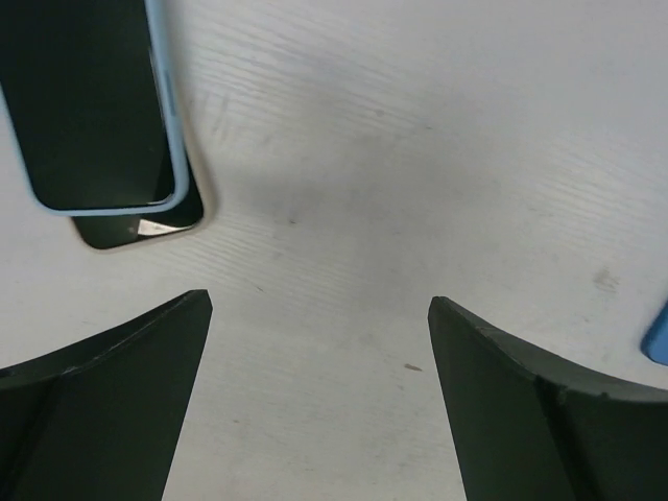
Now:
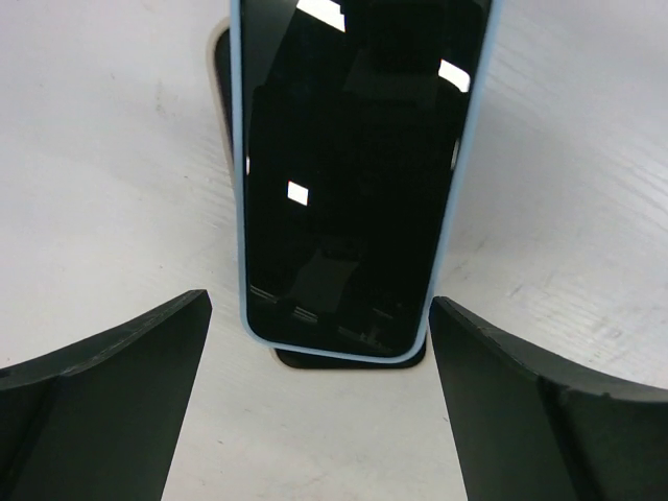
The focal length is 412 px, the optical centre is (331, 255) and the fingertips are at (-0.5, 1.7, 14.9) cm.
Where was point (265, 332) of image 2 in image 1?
[51, 199]
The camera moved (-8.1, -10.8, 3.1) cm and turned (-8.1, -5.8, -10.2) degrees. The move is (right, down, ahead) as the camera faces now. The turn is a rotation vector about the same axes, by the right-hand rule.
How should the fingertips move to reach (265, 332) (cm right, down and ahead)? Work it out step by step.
Match in image 1: (51, 199)
Lens distortion: small
Without the rotation = (51, 199) rotated by (8.1, 5.8, 10.2) degrees = (118, 99)
Disparity in y = 99 - 332 = -233 px
Pixels from centre = 99 - 255 = -156 px
Depth = (focal length × move down - pixels from centre × move ahead) / disparity = (412 × (-10.8) - (-156) × 3.1) / (-233) = (-4449.6 - (-483.6)) / (-233) = -3966 / (-233) = 17.0 cm
Right of the camera = (x - centre x) × depth / focal length = (265 - 331) × 17.0 / 412 = -2.7 cm
Down from the camera = (y - centre y) × depth / focal length = (332 - 255) × 17.0 / 412 = 3.2 cm
From the fingertips = (right, down, depth) - fingertips = (-2.7, 3.2, 17.0) - (-0.5, 1.7, 14.9) = (-2.2, 1.5, 2.1) cm
If I closed now, would that point be between the fingertips? no
